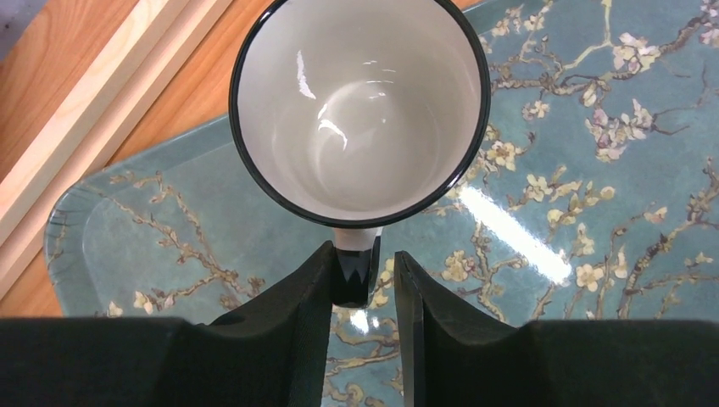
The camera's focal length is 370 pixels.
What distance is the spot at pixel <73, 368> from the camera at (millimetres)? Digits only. 31
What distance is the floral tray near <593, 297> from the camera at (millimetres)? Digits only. 205
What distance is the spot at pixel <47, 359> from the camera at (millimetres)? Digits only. 31
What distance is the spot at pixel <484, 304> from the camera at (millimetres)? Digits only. 210
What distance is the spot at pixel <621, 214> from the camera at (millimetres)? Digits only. 204
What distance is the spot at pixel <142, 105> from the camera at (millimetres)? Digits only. 224
